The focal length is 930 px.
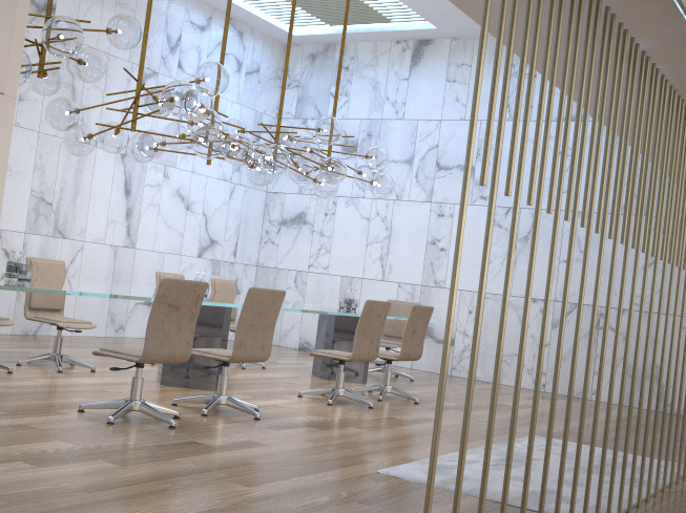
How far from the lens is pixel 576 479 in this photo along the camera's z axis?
4.41m

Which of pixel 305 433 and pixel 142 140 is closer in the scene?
pixel 305 433

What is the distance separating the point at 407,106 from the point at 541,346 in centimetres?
1090

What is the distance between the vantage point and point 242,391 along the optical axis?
859cm

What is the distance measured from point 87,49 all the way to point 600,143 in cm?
453

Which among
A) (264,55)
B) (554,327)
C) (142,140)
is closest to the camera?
(142,140)

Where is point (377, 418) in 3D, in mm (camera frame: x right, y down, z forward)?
(292, 1385, 8040)

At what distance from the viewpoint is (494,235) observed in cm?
1350

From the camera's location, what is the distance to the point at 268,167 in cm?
810

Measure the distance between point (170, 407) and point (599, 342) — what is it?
24.0 feet

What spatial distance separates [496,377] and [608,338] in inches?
382

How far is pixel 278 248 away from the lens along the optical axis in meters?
15.3

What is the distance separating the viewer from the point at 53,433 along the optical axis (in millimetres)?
5424

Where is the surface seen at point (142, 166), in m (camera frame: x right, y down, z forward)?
(-2.80, -1.26, 12.83)

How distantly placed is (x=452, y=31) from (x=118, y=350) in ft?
29.7

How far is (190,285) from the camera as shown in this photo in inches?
246

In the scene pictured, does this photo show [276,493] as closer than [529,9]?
No

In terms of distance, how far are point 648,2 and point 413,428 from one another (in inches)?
172

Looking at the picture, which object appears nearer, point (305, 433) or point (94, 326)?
point (305, 433)

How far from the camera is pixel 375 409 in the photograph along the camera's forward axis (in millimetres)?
8592

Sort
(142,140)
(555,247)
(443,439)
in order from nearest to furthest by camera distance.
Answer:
(555,247) < (443,439) < (142,140)

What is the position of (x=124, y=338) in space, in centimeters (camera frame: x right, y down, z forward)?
(-302, 113, 1271)

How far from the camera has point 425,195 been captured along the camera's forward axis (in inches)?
554
